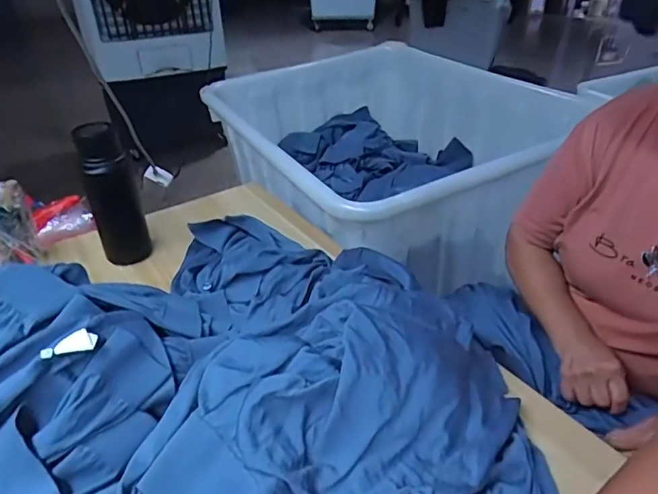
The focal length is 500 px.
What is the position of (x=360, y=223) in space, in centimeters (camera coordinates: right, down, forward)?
(5.7, -4.2, 88.9)

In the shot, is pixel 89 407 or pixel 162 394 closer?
pixel 89 407

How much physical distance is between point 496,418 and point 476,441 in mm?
47

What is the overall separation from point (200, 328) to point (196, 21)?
2348 mm

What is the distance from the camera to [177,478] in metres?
0.489

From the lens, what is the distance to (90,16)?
2.423 metres

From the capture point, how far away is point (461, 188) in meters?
0.954

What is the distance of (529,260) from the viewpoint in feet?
2.454

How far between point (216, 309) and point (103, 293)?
0.168 m

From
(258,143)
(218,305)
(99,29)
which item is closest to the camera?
(218,305)

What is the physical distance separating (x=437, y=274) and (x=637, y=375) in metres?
0.467

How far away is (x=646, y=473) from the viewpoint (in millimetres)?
356

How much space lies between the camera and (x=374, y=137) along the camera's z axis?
142.2 cm

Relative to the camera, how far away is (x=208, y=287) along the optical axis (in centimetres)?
78.1

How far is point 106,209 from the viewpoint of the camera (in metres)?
0.844

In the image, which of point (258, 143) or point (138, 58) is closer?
point (258, 143)

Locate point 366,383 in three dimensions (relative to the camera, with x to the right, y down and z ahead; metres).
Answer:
(0.039, 0.141, 0.519)

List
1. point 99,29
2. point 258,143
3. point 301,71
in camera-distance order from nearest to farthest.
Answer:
point 258,143 < point 301,71 < point 99,29

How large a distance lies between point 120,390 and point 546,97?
1.195 meters

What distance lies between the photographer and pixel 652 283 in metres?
0.618

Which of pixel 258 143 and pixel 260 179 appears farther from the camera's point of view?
pixel 260 179

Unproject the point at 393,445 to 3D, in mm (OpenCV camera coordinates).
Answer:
(66, 203, 512)

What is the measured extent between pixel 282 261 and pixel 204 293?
135mm
